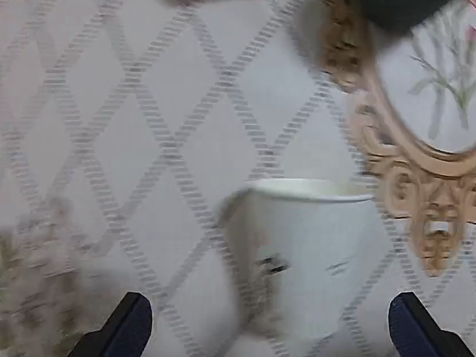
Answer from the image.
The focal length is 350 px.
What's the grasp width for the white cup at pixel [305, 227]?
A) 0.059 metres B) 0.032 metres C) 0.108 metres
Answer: A) 0.059 metres
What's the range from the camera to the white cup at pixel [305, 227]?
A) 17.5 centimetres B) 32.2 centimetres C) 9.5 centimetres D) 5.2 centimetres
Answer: A) 17.5 centimetres
